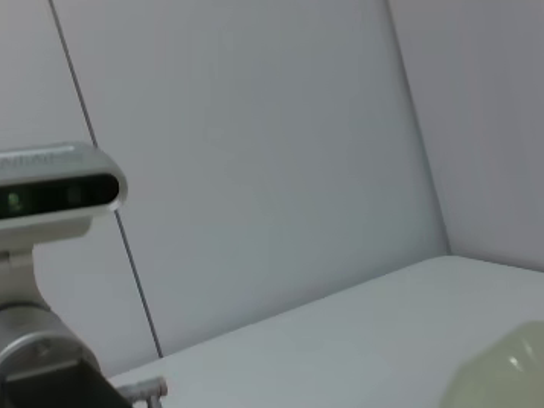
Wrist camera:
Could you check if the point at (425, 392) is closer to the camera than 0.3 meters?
No.
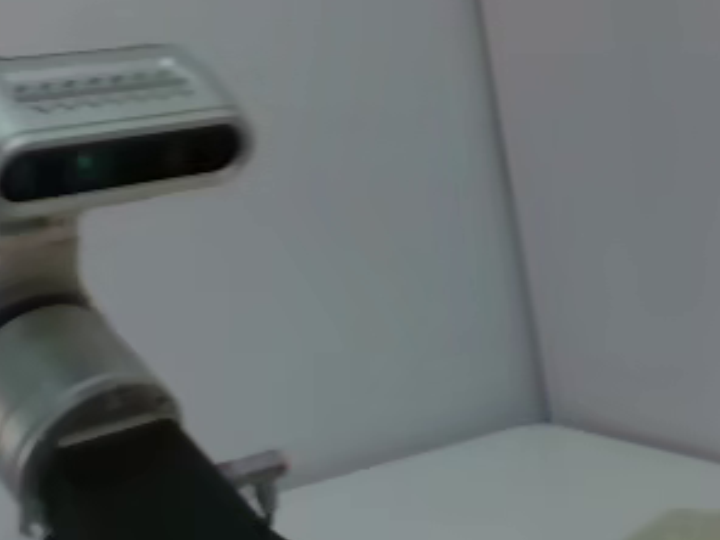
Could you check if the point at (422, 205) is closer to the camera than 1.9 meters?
Yes.
